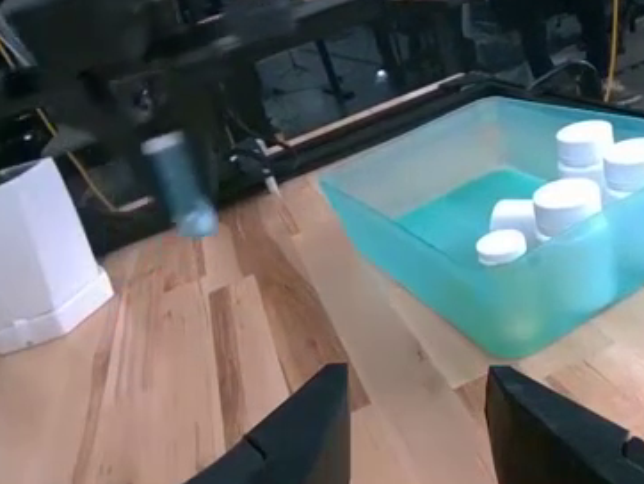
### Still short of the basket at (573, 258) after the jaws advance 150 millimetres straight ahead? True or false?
true

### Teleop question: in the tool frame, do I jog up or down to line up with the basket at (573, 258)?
down

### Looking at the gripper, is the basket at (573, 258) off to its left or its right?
right

